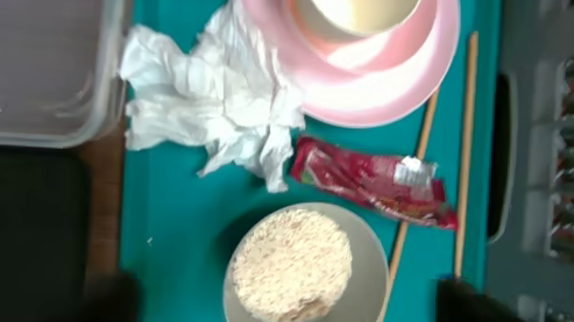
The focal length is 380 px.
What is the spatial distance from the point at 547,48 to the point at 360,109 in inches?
6.14

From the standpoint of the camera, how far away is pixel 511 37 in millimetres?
327

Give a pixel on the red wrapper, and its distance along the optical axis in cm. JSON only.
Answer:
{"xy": [374, 178], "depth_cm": 31.6}

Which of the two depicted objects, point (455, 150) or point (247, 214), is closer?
point (247, 214)

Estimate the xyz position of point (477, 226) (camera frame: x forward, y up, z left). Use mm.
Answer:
(343, -59, -174)

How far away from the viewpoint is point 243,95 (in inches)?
9.83

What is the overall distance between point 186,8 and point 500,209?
311mm

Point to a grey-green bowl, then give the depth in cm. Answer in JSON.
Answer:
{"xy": [368, 294], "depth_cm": 29.7}

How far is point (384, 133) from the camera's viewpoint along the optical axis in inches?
12.89

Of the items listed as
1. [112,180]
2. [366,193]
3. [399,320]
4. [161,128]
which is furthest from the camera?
[399,320]

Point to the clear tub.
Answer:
[8, 37]

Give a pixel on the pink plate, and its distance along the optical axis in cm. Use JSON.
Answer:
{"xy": [403, 88], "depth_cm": 31.6}

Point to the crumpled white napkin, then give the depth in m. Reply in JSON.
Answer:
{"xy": [211, 88], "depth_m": 0.246}

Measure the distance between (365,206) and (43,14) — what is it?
280 mm

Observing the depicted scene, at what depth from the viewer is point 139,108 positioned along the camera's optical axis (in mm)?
253

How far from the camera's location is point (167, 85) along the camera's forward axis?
0.26m

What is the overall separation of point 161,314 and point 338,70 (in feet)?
0.73

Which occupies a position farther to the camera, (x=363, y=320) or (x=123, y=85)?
(x=363, y=320)

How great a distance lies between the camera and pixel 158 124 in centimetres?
25.5

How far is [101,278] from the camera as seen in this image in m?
0.28

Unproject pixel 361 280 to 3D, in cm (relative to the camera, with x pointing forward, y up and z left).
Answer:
(30.5, -9.6, -6.0)

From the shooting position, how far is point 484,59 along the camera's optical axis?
1.114ft

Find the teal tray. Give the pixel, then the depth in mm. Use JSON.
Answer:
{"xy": [171, 236], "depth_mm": 286}
